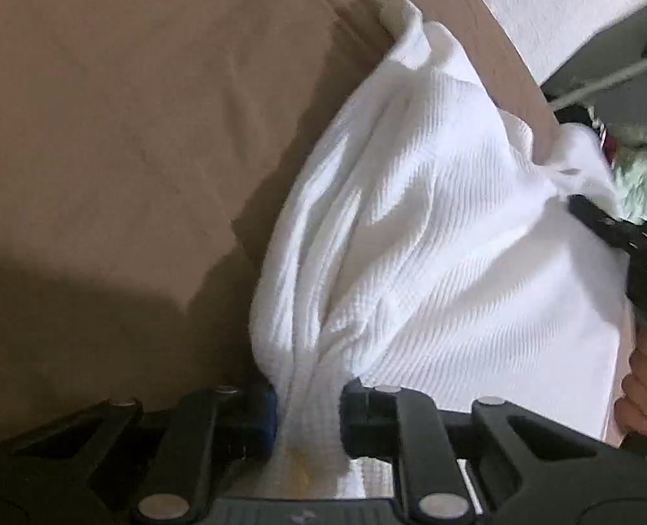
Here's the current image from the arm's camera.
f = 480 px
[INFO] distance from camera to the spot at x=304, y=10: 23.3 centimetres
[INFO] the spot at x=220, y=515 → the spot at x=212, y=111 length: 14.0 centimetres
[INFO] camera distance difference the spot at x=212, y=111 vs the spot at x=619, y=464: 9.9 centimetres
[INFO] depth reading for the spot at x=467, y=444: 9.2 centimetres
[INFO] the spot at x=220, y=515 distance from viewpoint: 5.9 centimetres
[INFO] lens-to-spot at x=621, y=465 distance: 6.4 centimetres
[INFO] measured depth of the spot at x=154, y=499: 6.1 centimetres
